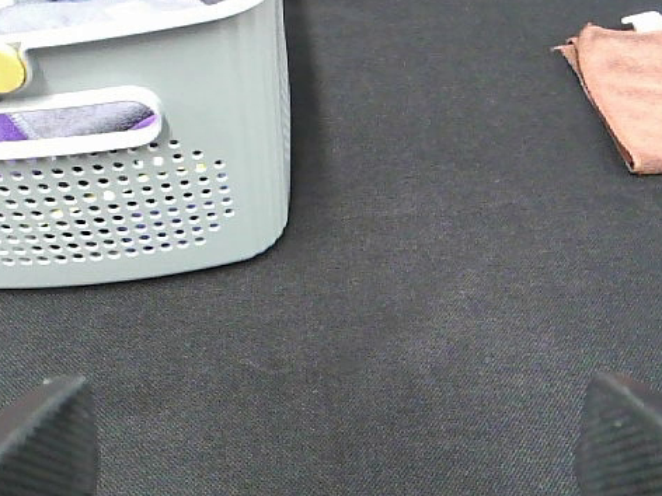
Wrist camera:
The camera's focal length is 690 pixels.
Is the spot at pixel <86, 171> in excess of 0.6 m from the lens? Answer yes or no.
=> No.
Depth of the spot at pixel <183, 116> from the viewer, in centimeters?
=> Around 33.2 cm.
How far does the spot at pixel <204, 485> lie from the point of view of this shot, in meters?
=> Around 0.354 m.
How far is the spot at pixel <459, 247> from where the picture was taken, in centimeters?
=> Around 44.5 cm.
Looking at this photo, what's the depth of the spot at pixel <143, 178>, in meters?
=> Around 0.359 m.
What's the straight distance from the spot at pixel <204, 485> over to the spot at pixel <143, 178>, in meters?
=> Around 0.160 m.
